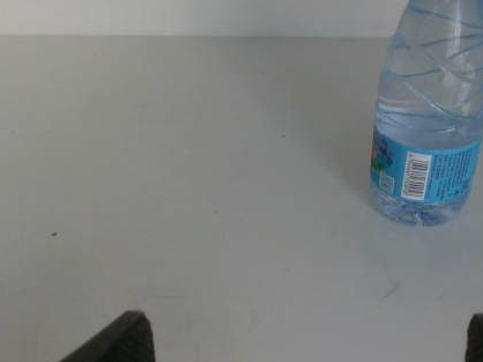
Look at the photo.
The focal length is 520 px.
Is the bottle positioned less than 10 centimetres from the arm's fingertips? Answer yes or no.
No.
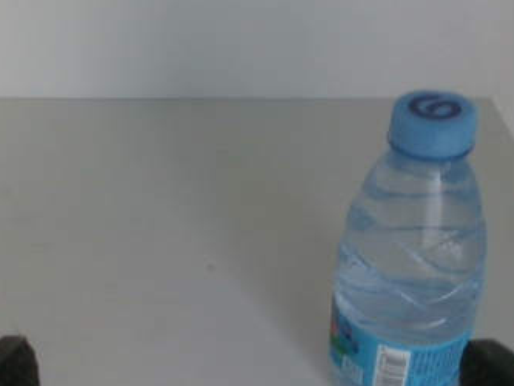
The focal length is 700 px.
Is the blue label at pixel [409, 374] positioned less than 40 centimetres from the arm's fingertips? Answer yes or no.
Yes.
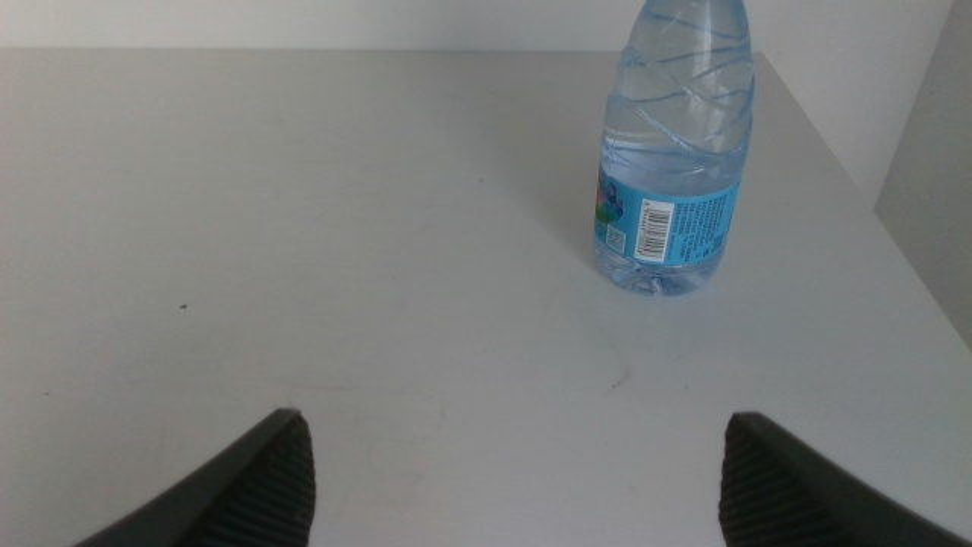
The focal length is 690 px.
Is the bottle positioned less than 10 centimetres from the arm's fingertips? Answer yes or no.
No.
